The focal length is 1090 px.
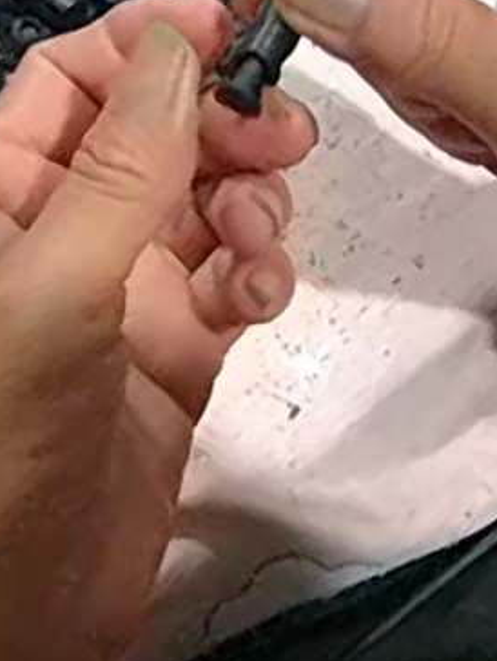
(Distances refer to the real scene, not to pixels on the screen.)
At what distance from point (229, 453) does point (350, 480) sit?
0.118ft

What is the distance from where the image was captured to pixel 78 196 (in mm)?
193

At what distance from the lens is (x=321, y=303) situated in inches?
13.22

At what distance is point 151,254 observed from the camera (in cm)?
24.4

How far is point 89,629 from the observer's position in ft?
0.690

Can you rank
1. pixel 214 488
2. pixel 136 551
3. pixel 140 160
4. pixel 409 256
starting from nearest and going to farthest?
pixel 140 160
pixel 136 551
pixel 214 488
pixel 409 256

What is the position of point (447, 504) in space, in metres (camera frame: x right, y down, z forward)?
(0.058, 0.050, 0.332)

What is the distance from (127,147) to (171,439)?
71mm

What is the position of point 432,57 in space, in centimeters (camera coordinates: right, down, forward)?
(3.5, -5.2, 20.4)

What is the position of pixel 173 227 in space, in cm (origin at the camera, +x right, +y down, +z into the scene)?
(-1.7, -2.3, 24.7)

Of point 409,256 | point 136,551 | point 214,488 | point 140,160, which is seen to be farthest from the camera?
point 409,256

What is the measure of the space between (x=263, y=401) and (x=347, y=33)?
14.0cm

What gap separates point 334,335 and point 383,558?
0.211 ft

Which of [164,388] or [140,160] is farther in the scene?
[164,388]

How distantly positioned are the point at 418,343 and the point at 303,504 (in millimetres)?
59

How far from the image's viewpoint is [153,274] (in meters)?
0.242

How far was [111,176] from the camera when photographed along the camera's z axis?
0.194 metres

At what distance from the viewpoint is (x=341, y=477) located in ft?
1.045

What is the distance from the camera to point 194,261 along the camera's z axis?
0.249 m

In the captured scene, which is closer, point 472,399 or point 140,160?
point 140,160

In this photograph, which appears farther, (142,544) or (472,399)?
(472,399)

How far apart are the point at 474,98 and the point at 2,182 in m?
0.095

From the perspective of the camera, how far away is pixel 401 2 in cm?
20.4
